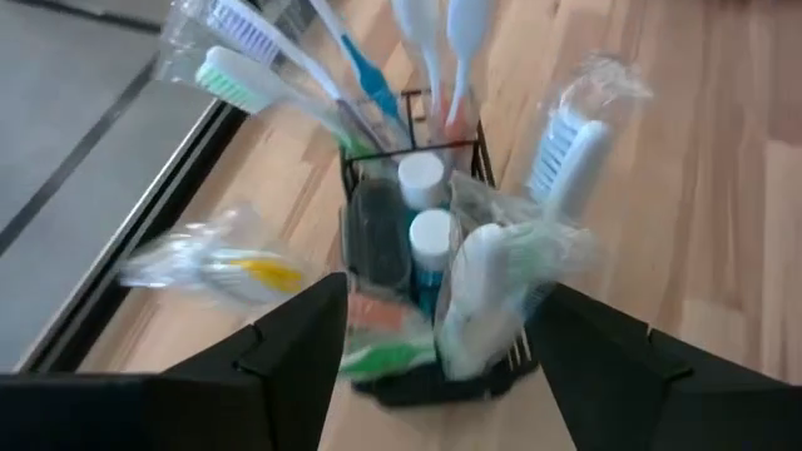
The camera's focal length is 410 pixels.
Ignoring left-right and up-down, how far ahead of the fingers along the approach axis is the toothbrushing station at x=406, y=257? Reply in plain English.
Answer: The forward offset of the toothbrushing station at x=406, y=257 from the gripper's fingertips along the gripper's pointing direction is 0.072 m.
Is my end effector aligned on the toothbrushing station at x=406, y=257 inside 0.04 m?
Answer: yes
